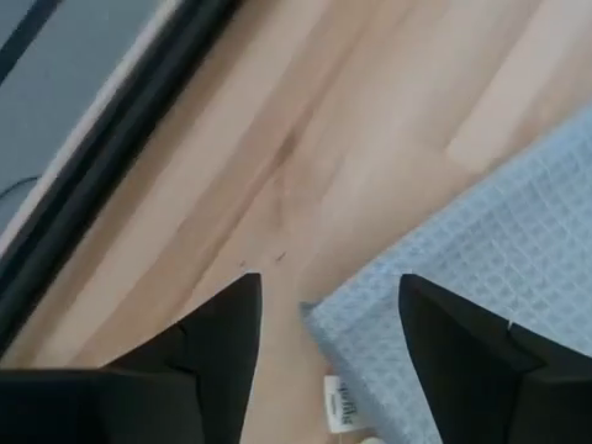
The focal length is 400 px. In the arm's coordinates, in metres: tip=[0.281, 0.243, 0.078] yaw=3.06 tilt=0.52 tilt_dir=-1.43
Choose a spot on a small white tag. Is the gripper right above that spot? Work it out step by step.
Small white tag: pixel (344, 403)
Going straight down, the gripper lands at: (340, 293)
Gap right in the picture ≈ 0.000 m
Gap up in the picture ≈ -0.053 m
Picture right, in the arm's axes = (cos(yaw), sin(yaw)) = (cos(3.06), sin(3.06)) = (-0.997, 0.082)
Picture up, in the arm's axes = (-sin(yaw), cos(yaw)) = (-0.082, -0.997)
Move = gap right * picture right + gap up * picture up = 0.000 * (-0.997, 0.082) + (-0.053) * (-0.082, -0.997) = (0.004, 0.053) m
New position = tip + move = (0.281, 0.243) + (0.004, 0.053) = (0.285, 0.296) m
Length of the move = sqrt(0.004^2 + 0.053^2) = 0.053 m
Lined up (within 0.02 m)? 0.053 >= 0.02, so no
